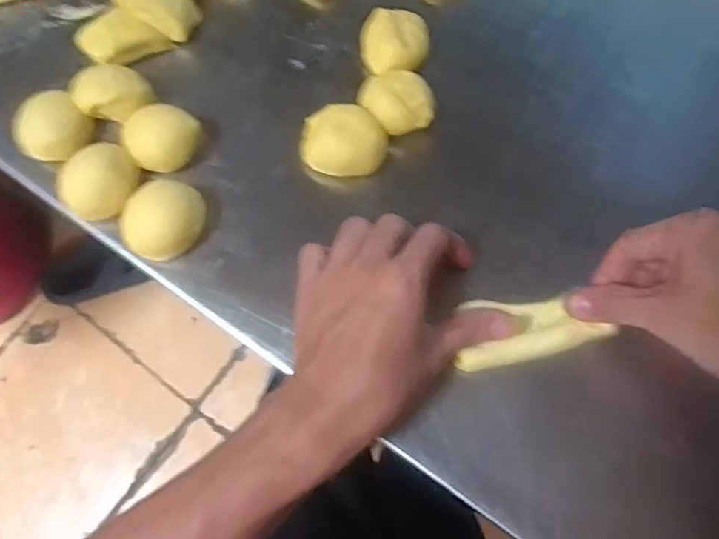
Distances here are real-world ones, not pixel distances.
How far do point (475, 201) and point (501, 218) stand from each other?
0.065 ft

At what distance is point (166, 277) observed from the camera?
37.0 centimetres

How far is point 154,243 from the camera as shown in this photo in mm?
364

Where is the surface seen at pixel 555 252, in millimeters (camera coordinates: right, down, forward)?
(121, -11, 357)

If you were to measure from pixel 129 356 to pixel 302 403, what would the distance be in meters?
1.073

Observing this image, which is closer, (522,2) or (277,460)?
(277,460)

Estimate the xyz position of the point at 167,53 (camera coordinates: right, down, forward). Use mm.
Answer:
(-135, -153, 410)

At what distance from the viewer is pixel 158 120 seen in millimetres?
374

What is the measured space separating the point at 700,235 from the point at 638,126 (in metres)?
0.130

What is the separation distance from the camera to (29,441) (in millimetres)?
1200

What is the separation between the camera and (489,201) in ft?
1.223

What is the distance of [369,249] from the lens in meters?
0.321

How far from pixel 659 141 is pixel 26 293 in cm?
128.5

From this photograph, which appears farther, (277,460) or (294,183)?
(294,183)

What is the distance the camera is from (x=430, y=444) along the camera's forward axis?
328 millimetres

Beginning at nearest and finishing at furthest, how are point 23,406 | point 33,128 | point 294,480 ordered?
point 294,480 < point 33,128 < point 23,406

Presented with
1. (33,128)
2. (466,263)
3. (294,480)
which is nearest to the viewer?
(294,480)

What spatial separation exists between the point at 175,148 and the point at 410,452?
0.771 feet

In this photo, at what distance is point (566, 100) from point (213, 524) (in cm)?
32.5

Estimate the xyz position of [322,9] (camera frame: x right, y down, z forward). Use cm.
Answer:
(-2.7, -19.1, 41.9)

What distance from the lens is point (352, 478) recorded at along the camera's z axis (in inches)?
21.83

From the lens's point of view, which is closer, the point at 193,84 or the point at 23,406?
the point at 193,84

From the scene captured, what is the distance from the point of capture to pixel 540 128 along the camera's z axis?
0.382 m
